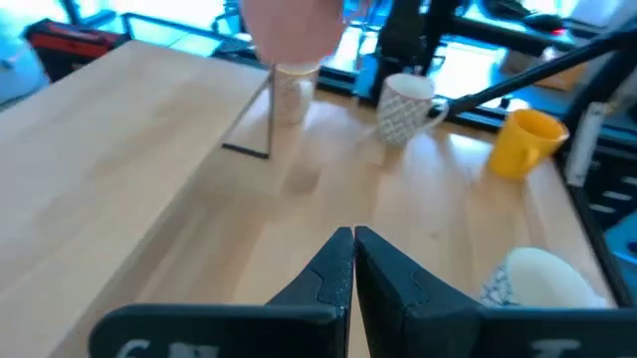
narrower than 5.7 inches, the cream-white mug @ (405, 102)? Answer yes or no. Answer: Yes.
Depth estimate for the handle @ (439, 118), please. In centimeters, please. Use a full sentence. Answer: Along the camera's viewing axis, the handle @ (439, 118) is 55.4 centimeters out.
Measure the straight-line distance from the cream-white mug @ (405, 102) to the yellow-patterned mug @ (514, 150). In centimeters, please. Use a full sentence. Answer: Between the cream-white mug @ (405, 102) and the yellow-patterned mug @ (514, 150), the distance is 19.9 centimeters.
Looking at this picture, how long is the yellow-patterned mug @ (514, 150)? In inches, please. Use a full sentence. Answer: Based on the photo, the length of the yellow-patterned mug @ (514, 150) is estimated at 4.7 inches.
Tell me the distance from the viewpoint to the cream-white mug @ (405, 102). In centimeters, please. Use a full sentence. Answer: Seen from the camera, the cream-white mug @ (405, 102) lies at a depth of 51.6 centimeters.
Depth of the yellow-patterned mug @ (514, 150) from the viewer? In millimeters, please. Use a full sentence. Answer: The distance from the camera to the yellow-patterned mug @ (514, 150) is 529 millimeters.
